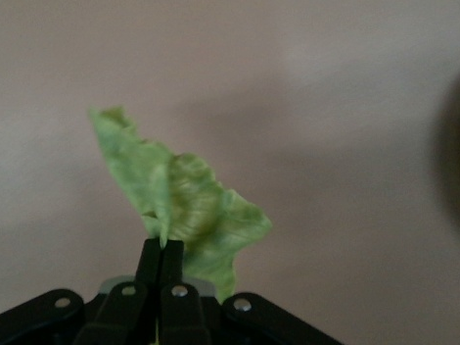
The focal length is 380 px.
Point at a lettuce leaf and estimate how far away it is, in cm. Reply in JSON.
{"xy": [182, 204], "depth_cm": 16.1}
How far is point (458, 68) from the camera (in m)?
0.305
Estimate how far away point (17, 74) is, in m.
0.298
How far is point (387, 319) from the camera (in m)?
0.307
